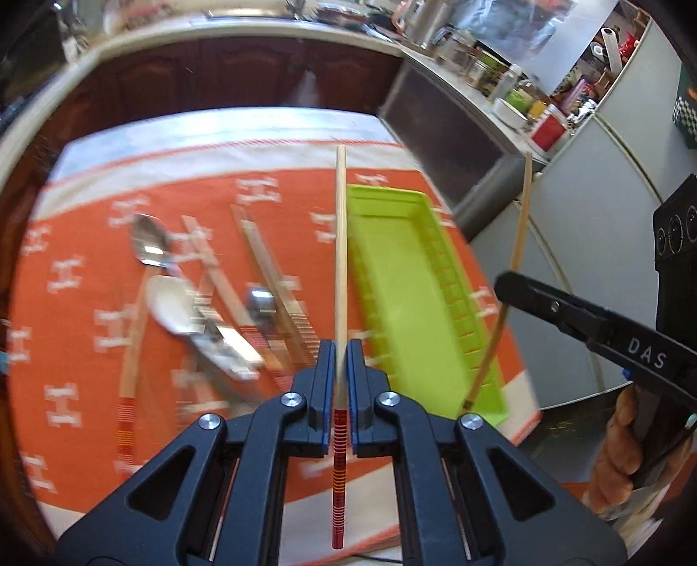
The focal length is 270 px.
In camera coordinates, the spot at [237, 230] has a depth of 11.2 inches.
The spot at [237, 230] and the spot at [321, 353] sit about 8.8 inches from each other.
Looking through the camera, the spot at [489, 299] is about 13.7 inches away.
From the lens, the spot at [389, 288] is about 12.0 inches away.
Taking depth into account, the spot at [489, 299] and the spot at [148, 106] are 42.8 inches apart.
